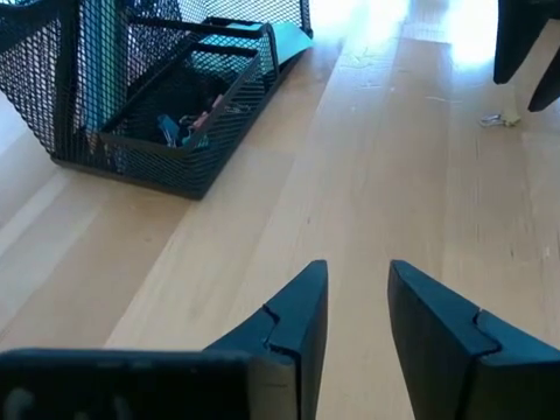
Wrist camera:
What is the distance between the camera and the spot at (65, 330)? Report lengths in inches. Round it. 7 in
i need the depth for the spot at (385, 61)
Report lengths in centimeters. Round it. 31 cm
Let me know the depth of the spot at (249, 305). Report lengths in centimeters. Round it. 18 cm
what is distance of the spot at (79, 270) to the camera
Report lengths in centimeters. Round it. 20 cm
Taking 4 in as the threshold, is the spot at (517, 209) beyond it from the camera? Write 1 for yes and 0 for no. 1
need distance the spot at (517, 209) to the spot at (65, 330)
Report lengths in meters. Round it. 0.23 m
